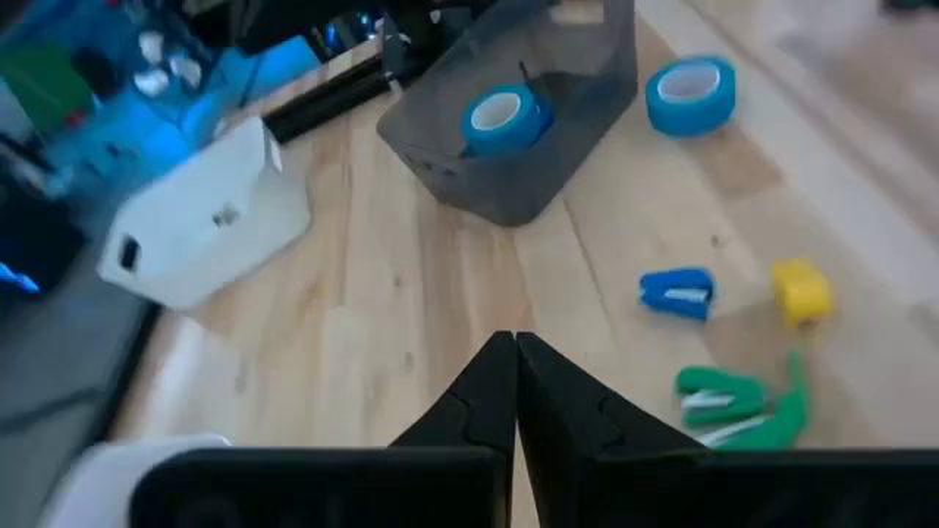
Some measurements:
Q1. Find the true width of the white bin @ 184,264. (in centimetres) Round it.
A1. From the image, the width of the white bin @ 184,264 is estimated at 19 cm.

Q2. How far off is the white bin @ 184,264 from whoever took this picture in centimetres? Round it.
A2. The camera sees the white bin @ 184,264 at a depth of 46 cm.

